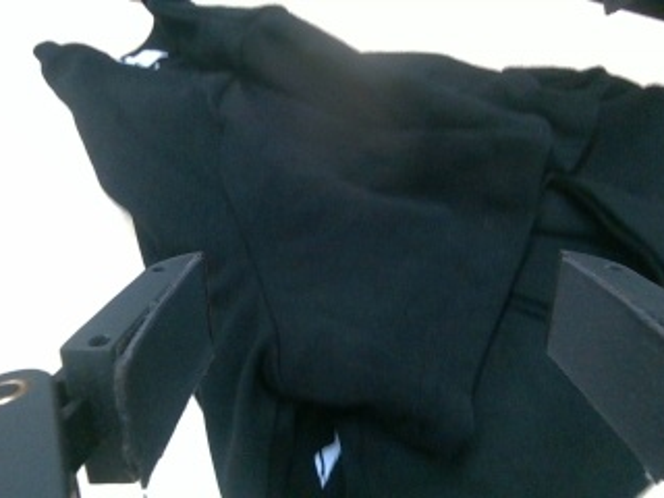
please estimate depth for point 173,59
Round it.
Close to 26 cm.
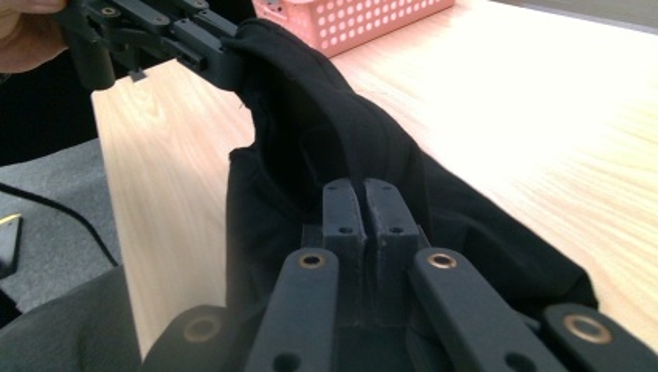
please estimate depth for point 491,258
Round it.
Close to 21 cm.
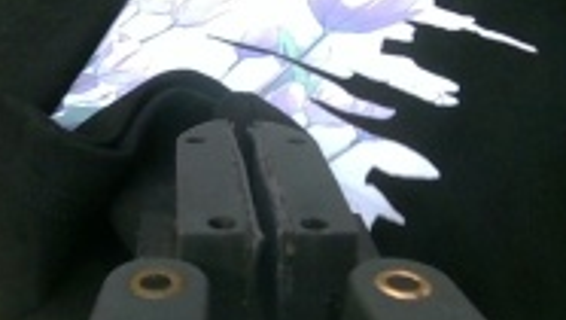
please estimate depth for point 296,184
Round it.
Close to 9 cm.
